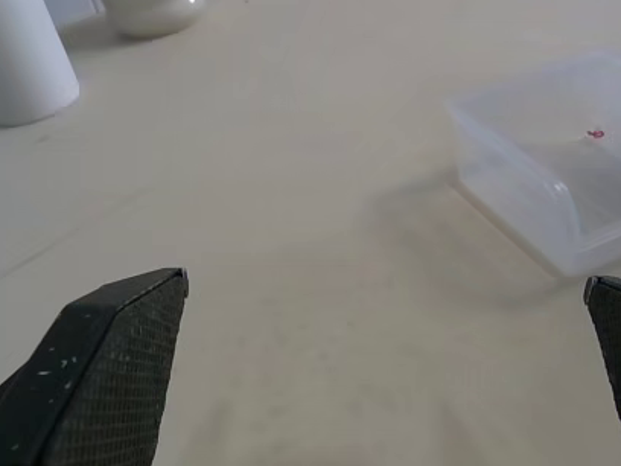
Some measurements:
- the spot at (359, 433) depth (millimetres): 212
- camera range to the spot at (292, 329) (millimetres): 262
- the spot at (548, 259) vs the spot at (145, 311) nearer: spot at (145, 311)
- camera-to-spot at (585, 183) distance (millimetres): 297
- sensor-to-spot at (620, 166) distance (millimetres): 303
